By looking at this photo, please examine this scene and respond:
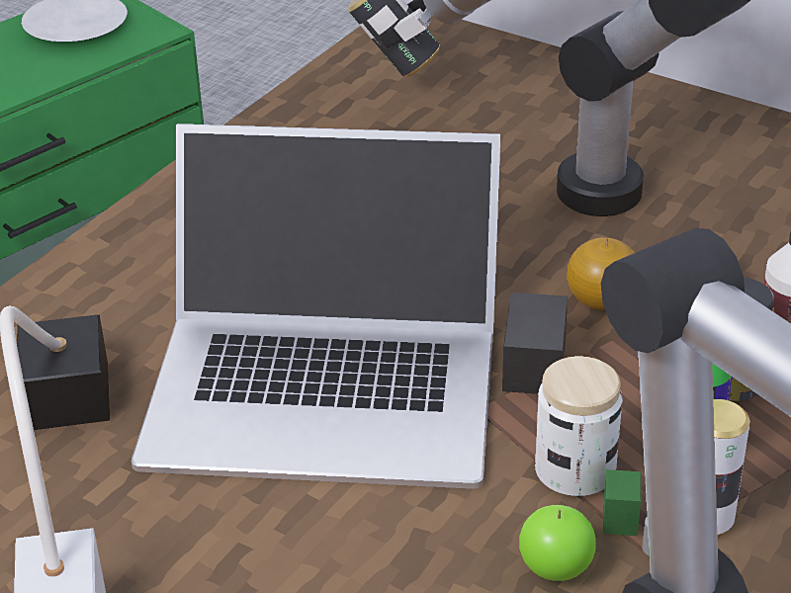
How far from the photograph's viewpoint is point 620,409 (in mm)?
1517

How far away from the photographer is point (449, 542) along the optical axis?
1.52m

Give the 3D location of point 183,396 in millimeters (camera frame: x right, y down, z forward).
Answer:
(-224, 106, 1676)

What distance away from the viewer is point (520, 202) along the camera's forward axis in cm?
197.5

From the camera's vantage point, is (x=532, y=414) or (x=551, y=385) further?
(x=532, y=414)

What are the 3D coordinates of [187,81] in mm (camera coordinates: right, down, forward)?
(-358, -370, 2720)

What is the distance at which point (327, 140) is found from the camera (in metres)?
1.73

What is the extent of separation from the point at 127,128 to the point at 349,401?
1.16 m

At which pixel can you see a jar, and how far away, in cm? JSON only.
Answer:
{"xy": [577, 425], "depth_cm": 149.7}

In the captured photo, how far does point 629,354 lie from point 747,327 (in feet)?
2.08

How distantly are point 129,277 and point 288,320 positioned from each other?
0.729ft

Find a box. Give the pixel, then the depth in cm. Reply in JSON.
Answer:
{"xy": [532, 339], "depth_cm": 165.6}

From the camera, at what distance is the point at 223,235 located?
5.770 ft

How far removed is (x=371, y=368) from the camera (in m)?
1.71

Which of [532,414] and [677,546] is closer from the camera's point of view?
[677,546]

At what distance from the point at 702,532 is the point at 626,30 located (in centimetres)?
74.4

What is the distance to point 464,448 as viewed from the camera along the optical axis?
160.4 centimetres

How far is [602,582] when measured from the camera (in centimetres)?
147.3

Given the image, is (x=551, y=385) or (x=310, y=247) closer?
(x=551, y=385)
